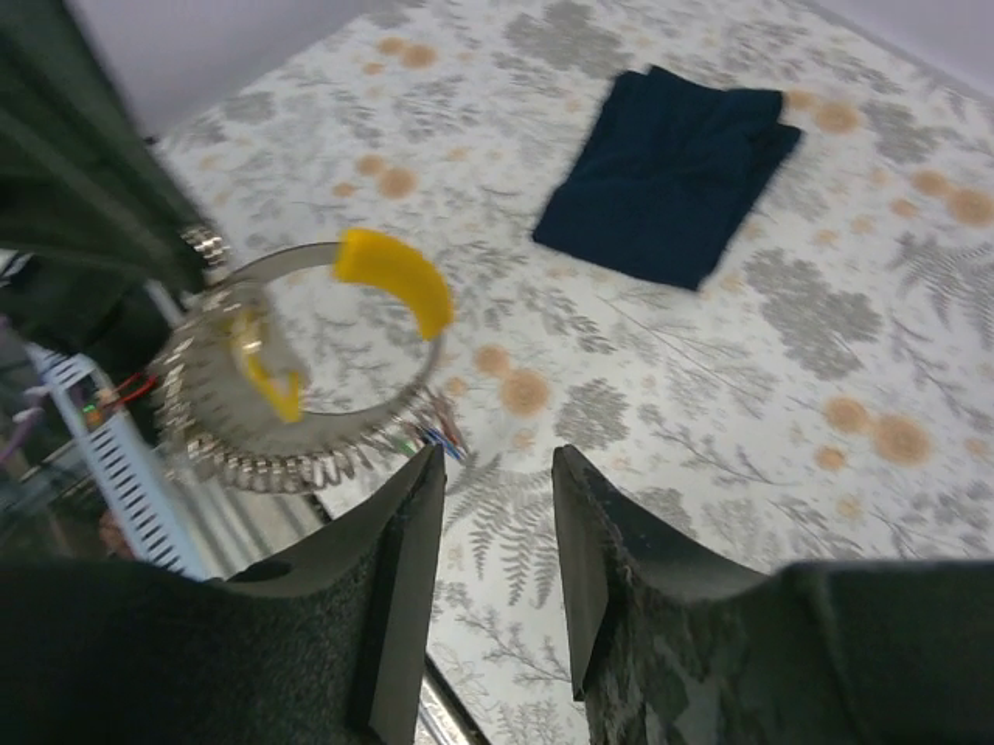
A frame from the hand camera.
Suppose a hand presses on the camera-view right side of the threaded keys at (x=295, y=463) and shoves it sideways; will the threaded keys at (x=295, y=463) go toward the gripper or away from the gripper?
Away from the gripper

After a top-bottom mirror of this image, would the threaded keys at (x=295, y=463) sit in the right or left half?
Left

